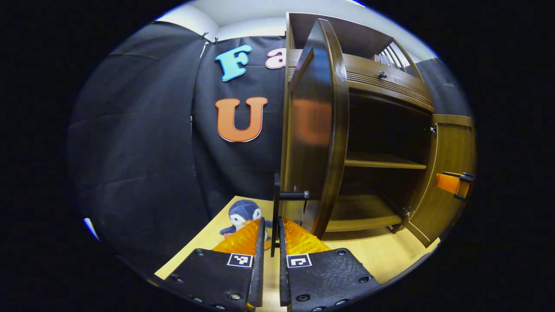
Report the depth value at pixel (272, 175). Answer in a sentence.
Answer:
Its depth is about 32.5 inches.
Compare the depth of the plush penguin at (240, 214) and pixel (333, 245); which is closer to the camera? Answer in a sentence.
Answer:
The plush penguin at (240, 214) is closest.
How far away from the viewer does pixel (266, 186) sit? Tell me briefly.
Answer:
33.3 inches.
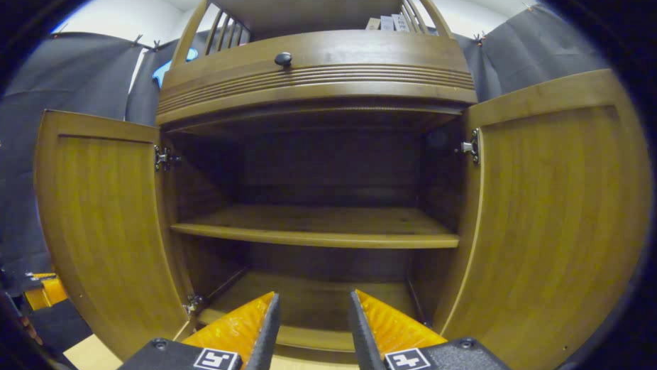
Report the depth value at the brown shoe cabinet at (319, 73). Answer in a sentence.
Answer:
Its depth is about 11.7 inches.
Compare the depth of the round knob at (283, 58) and the bare inner shelf at (319, 226); which is closer to the camera? Answer in a sentence.
Answer:
The round knob is closest.
How far away from the viewer does pixel (478, 273) sit? Tell me briefly.
Answer:
9.4 inches.
